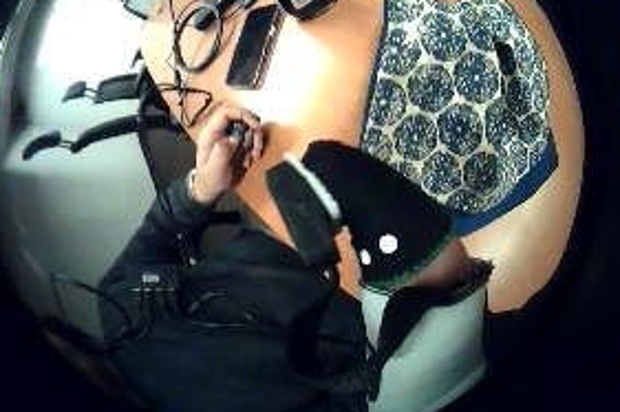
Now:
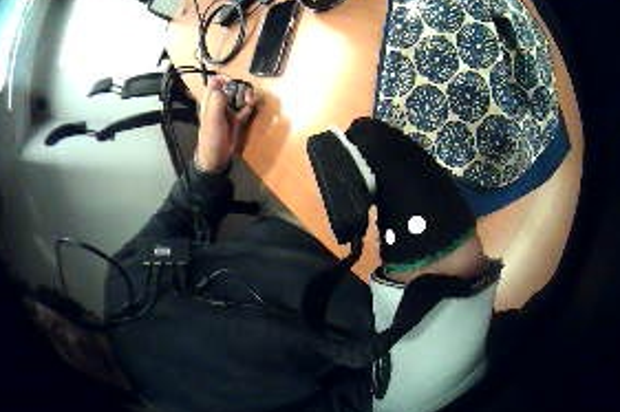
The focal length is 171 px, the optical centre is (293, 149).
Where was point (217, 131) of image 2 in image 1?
moved
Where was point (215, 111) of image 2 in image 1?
moved
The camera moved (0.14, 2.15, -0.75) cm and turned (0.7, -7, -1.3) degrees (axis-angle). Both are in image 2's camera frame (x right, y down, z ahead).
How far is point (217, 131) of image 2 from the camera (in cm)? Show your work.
Match in image 1: it moved, so can't triangulate
Depth ≈ 18.1 cm
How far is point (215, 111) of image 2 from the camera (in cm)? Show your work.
Match in image 1: it moved, so can't triangulate
Depth ≈ 17.1 cm
